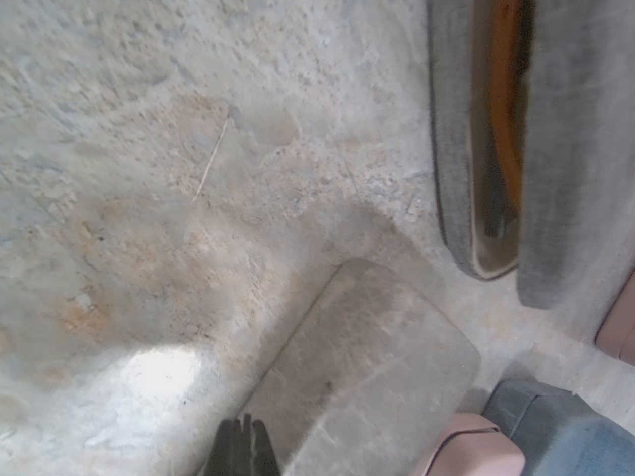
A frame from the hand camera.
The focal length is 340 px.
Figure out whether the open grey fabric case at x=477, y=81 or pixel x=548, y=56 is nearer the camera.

pixel x=548, y=56

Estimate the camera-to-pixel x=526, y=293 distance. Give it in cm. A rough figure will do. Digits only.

14

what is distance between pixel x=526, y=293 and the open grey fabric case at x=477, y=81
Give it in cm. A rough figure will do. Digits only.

7

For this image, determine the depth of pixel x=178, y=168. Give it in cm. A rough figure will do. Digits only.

9

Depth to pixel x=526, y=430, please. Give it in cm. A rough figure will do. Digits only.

21

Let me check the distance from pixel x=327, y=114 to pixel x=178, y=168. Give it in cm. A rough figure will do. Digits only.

5

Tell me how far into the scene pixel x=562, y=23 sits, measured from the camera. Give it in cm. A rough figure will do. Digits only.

9

